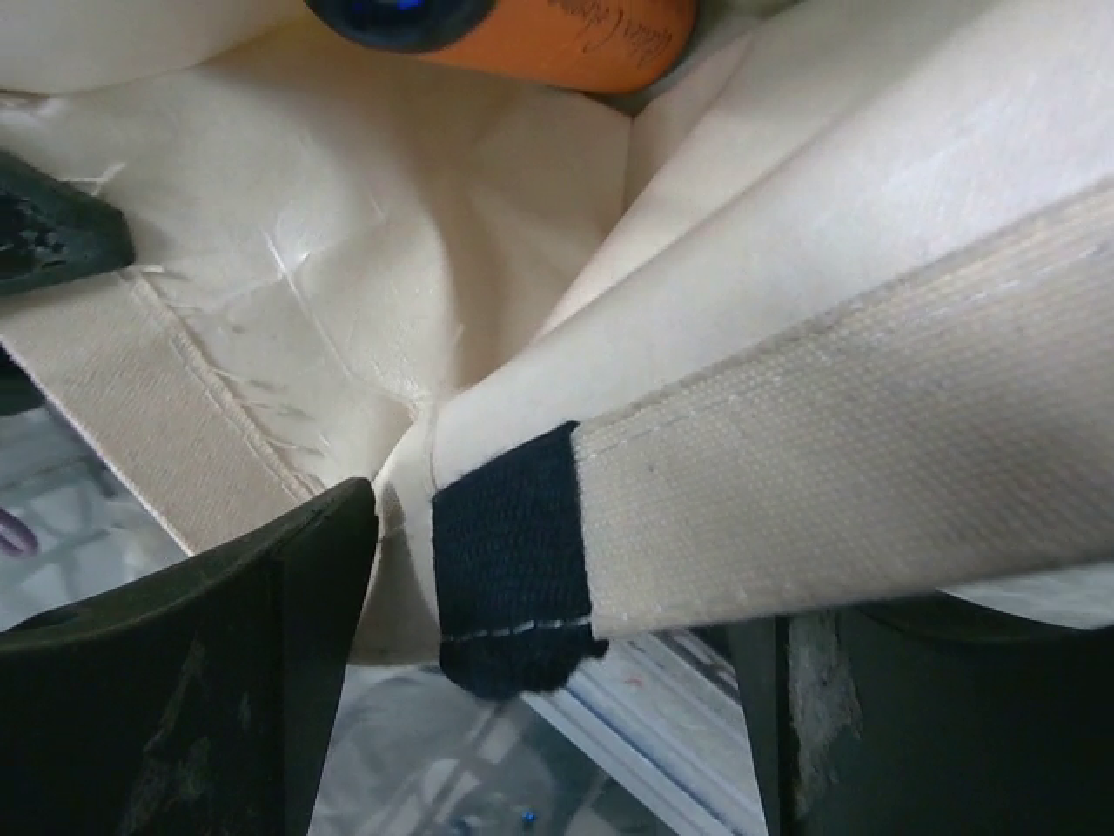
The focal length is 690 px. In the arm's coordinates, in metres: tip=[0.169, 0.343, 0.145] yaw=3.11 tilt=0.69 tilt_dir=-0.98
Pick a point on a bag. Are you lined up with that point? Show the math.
Bag: at (752, 347)
Where the gripper would land, going straight down: (555, 490)
Offset right in the picture ≈ 0.048 m
Offset up in the picture ≈ 0.048 m
Picture right, in the arm's axes = (cos(yaw), sin(yaw)) = (cos(3.11), sin(3.11)) = (-1.000, 0.032)
Picture up, in the arm's axes = (-sin(yaw), cos(yaw)) = (-0.032, -1.000)
Move = offset right × picture right + offset up × picture up = 0.048 × (-1.000, 0.032) + 0.048 × (-0.032, -1.000) = (-0.050, -0.046) m
New position = tip + move = (0.169, 0.343) + (-0.050, -0.046) = (0.119, 0.297) m
Distance to move = √((-0.050)² + (-0.046)²) = 0.068 m
Lined up (within 0.02 m)? 0.068 ≥ 0.02, so no
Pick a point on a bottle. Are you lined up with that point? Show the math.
Bottle: at (582, 44)
Where the gripper would land, going straight down: (555, 490)
Offset right in the picture ≈ -0.021 m (measured parallel to the ground, though from here the point appears right of the landing spot)
Offset up in the picture ≈ 0.097 m
Picture right, in the arm's axes = (cos(yaw), sin(yaw)) = (cos(3.11), sin(3.11)) = (-1.000, 0.032)
Picture up, in the arm's axes = (-sin(yaw), cos(yaw)) = (-0.032, -1.000)
Move = offset right × picture right + offset up × picture up = -0.021 × (-1.000, 0.032) + 0.097 × (-0.032, -1.000) = (0.018, -0.098) m
New position = tip + move = (0.169, 0.343) + (0.018, -0.098) = (0.187, 0.245) m
Distance to move = √(0.018² + (-0.098)²) = 0.100 m
Lined up (within 0.02 m)? 0.100 ≥ 0.02, so no
